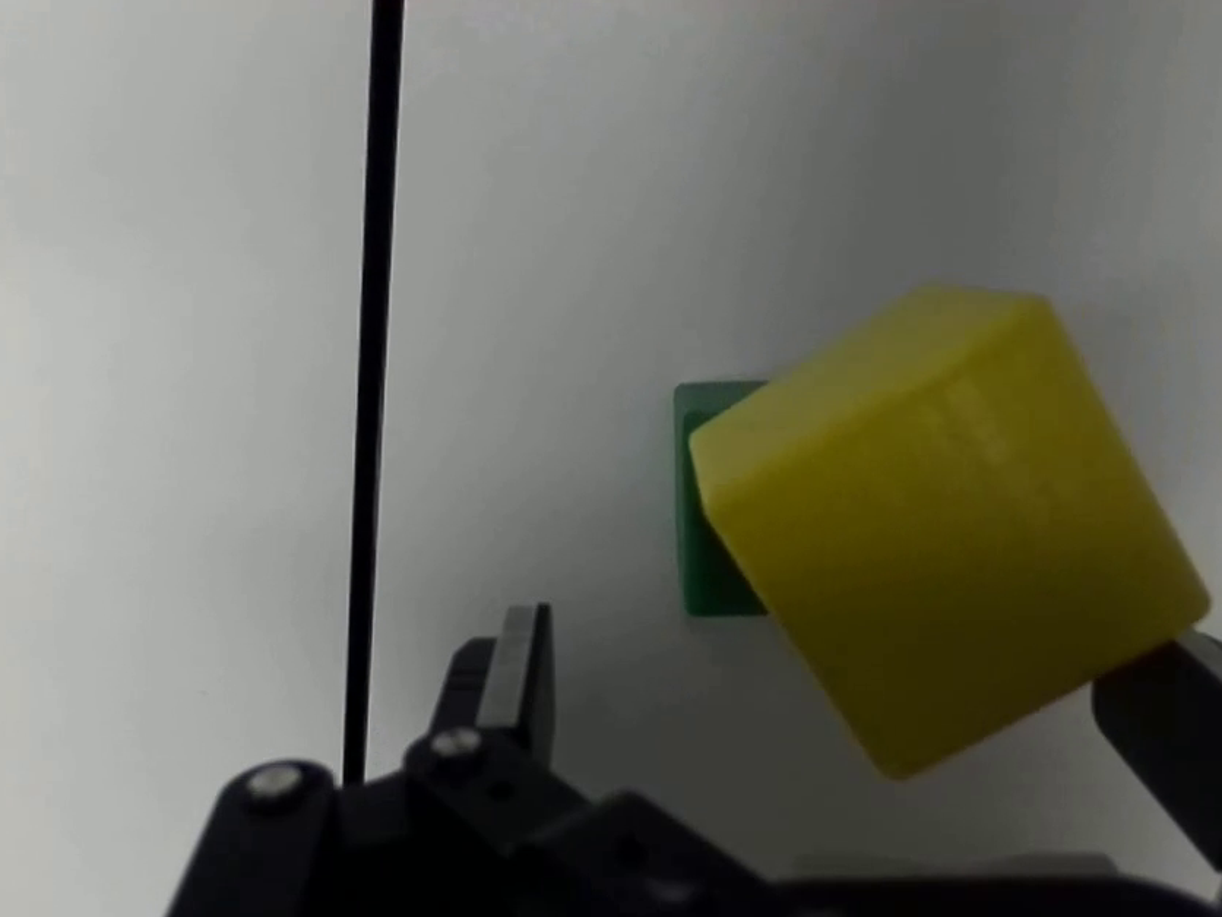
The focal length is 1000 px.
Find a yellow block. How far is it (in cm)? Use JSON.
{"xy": [933, 509], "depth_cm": 13.6}
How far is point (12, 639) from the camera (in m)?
0.303
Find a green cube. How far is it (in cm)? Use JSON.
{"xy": [718, 597], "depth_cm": 23.8}
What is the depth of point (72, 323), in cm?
27.7
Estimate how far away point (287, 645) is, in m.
0.300
